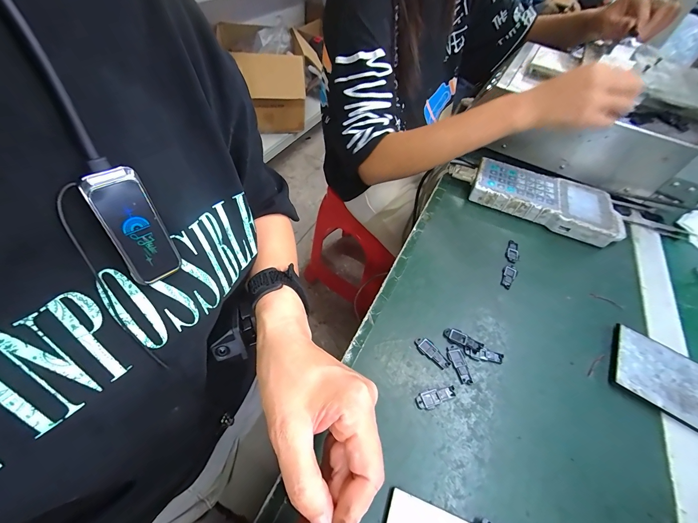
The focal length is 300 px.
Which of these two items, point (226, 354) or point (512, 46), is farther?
point (512, 46)

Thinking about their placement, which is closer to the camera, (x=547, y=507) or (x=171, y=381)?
(x=171, y=381)

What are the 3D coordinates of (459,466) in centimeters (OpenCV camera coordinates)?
(9.4, 17.4, 25.0)

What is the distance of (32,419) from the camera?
0.15 m

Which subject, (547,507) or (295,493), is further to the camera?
(547,507)

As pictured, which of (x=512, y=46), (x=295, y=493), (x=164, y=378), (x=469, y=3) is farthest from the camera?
(x=512, y=46)

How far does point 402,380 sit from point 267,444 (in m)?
0.20

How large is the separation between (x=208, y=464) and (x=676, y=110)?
0.79m

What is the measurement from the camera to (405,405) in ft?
0.91

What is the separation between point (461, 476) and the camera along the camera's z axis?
0.25 metres

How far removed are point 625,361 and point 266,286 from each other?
1.246ft

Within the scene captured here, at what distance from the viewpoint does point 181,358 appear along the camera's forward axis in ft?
0.69

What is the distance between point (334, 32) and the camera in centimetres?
53.5

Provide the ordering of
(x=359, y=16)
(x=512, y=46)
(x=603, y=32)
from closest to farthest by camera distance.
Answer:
(x=359, y=16), (x=603, y=32), (x=512, y=46)

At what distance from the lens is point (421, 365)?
30.0 centimetres

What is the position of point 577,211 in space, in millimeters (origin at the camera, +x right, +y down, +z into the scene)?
(330, -72, 427)

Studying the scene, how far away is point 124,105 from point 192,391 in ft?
0.66

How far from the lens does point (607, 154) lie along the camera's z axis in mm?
475

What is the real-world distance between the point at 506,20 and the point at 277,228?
0.76m

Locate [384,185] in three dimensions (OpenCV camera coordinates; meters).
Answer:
(0.087, -0.186, 0.722)

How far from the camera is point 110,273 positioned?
6.68 inches

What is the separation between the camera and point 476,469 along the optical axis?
0.821 feet

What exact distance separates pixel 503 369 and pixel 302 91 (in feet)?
4.12
